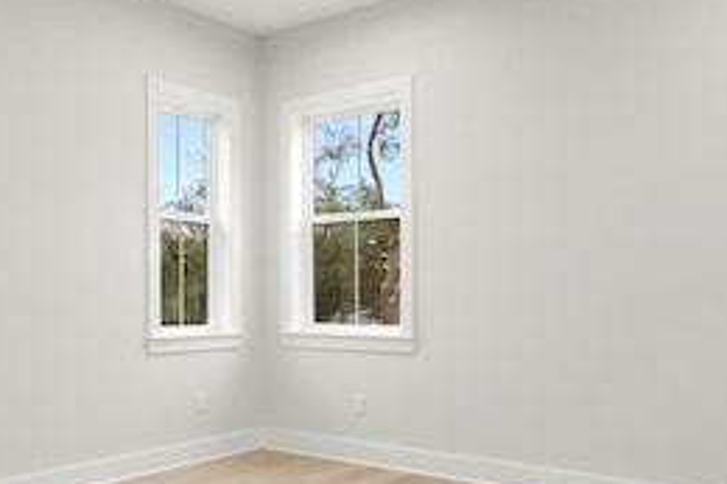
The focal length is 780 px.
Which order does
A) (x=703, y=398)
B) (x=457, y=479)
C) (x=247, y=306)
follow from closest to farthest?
(x=703, y=398) < (x=457, y=479) < (x=247, y=306)

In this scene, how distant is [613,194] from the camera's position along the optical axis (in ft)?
13.4

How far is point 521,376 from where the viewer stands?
4.29 m

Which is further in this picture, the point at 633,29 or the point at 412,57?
the point at 412,57

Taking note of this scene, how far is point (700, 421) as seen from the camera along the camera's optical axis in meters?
3.73

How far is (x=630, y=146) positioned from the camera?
159 inches

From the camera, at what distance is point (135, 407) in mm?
4468

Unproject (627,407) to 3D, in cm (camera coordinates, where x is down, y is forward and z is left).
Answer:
(85, 394, -132)

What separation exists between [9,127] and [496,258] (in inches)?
106

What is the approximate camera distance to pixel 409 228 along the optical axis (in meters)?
4.76

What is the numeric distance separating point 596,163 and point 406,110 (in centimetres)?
124

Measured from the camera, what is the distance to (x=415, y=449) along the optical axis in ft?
15.2

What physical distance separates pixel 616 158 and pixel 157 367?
286cm

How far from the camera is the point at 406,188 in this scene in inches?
189

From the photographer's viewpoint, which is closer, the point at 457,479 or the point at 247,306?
the point at 457,479

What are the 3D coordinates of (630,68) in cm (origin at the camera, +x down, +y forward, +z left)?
(-85, 408, -133)

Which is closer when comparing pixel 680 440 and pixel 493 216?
pixel 680 440

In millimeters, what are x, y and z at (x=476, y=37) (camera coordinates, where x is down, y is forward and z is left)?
(-1143, 4598, -634)

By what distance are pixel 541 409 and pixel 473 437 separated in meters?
0.45

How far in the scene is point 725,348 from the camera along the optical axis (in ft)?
12.2

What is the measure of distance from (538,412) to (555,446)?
196mm

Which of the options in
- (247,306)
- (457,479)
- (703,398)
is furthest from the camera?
(247,306)

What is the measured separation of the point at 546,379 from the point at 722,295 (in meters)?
0.97
